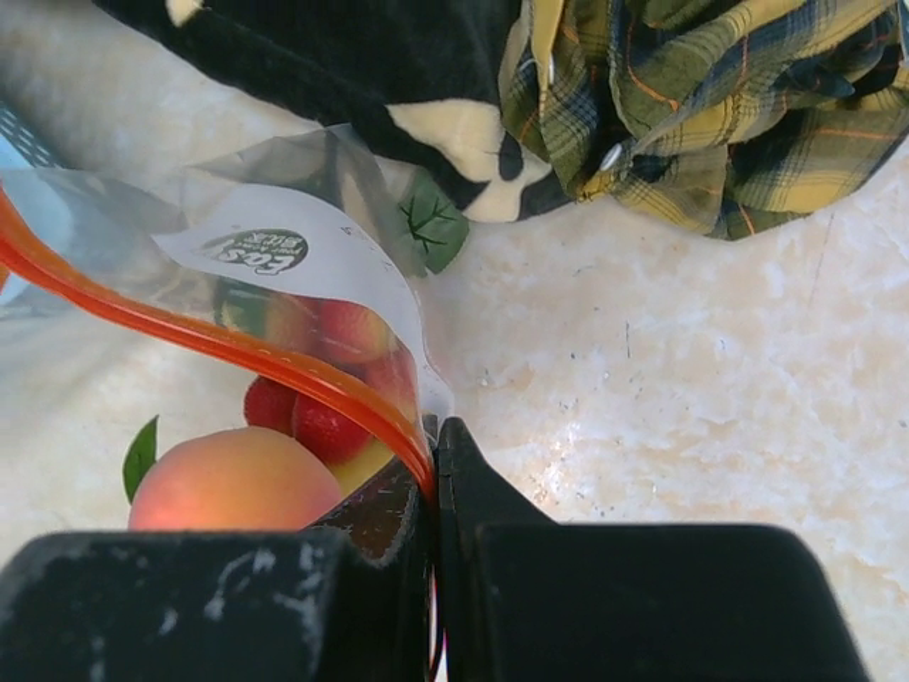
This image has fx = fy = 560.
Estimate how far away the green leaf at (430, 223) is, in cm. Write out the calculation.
Actual size: about 5.3 cm
Edge pixels: (405, 194), (457, 255)
Size in pixels = sqrt((457 - 405)^2 + (255 - 194)^2) = 80 px
Depth = focal length * actual size / size in pixels = 560 * 5.3 / 80 = 37.1 cm
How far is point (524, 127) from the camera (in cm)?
30.2
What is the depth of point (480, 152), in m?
0.301
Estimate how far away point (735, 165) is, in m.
0.347
